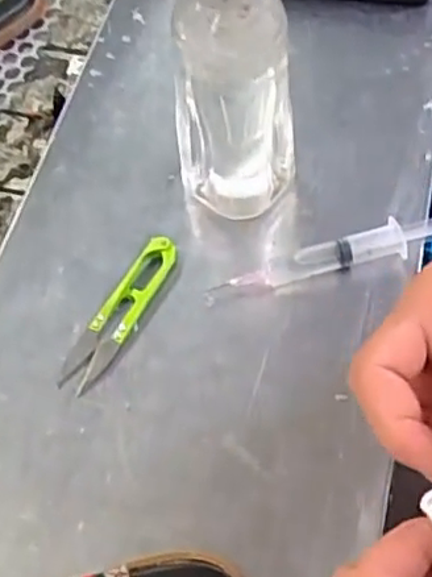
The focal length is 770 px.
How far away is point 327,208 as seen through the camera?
0.470m

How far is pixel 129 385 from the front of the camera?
422 mm

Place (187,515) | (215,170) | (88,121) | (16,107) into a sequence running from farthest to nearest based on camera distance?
(16,107) > (88,121) > (215,170) > (187,515)

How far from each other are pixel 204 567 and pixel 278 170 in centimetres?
23.2

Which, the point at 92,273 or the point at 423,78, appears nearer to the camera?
the point at 92,273

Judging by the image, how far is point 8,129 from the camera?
55.3 cm

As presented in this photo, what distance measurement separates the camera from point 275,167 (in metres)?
0.466

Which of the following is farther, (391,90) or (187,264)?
(391,90)

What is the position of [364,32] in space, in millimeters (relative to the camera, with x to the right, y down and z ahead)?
(106, -182, 546)

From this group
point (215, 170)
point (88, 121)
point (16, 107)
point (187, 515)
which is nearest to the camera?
point (187, 515)

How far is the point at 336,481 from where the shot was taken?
0.386 m

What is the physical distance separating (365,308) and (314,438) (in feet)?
0.271

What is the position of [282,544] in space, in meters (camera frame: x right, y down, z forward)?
(0.032, 0.123, 0.369)

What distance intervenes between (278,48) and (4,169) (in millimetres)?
242

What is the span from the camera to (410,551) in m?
0.238

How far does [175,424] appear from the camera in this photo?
1.346 feet

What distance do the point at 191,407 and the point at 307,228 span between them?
5.06 inches

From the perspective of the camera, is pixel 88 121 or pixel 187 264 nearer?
pixel 187 264

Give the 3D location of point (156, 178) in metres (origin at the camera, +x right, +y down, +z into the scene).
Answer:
(-0.037, -0.070, 0.495)

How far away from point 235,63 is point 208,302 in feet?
0.453

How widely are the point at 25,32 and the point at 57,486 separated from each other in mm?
363

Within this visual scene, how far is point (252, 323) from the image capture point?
0.438 meters

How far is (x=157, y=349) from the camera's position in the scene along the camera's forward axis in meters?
0.431
